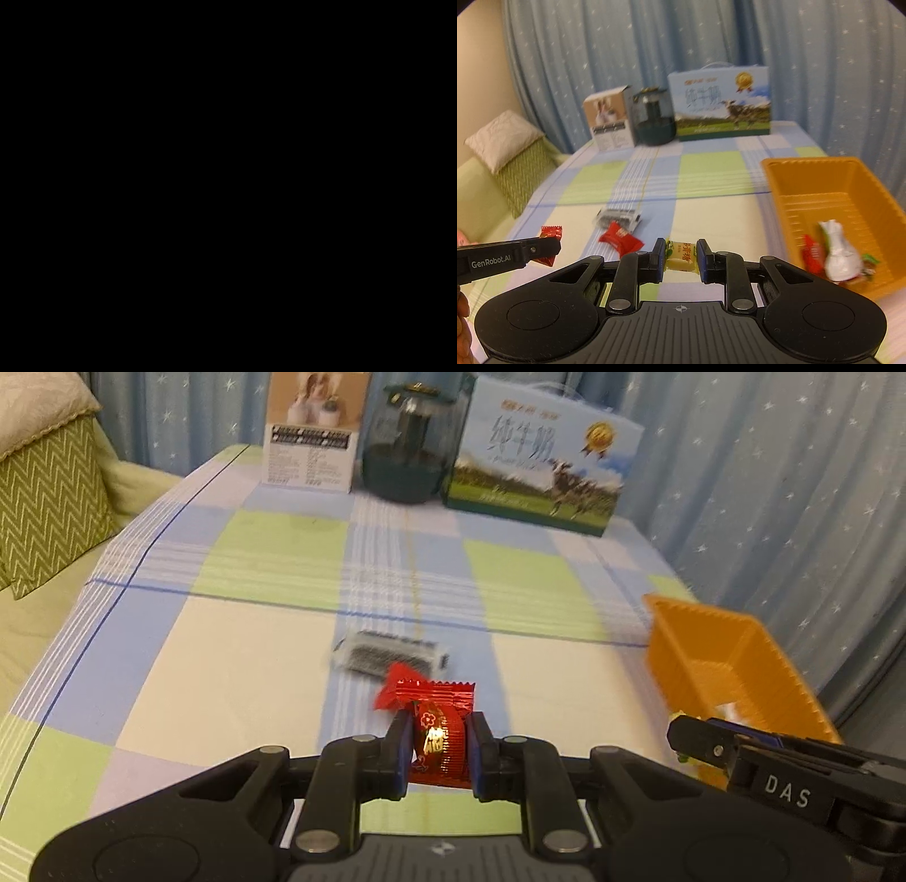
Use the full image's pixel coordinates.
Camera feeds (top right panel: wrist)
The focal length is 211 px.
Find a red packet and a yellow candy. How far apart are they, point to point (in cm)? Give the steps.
Red packet: at (812, 253), depth ≈ 19.1 cm
Yellow candy: at (681, 256), depth ≈ 12.9 cm
Offset across the image ≈ 14.5 cm
Depth offset = 19.1 - 12.9 = 6.2 cm
Straight-line distance = sqrt(offset across the image^2 + depth offset^2) = sqrt(14.5^2 + 6.2^2) = 15.8 cm
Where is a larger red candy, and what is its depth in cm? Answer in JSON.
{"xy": [620, 241], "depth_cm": 29.7}
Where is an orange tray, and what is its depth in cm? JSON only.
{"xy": [830, 179], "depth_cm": 31.9}
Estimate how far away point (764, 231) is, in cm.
29.7
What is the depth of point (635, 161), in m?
0.548
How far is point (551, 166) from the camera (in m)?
1.132
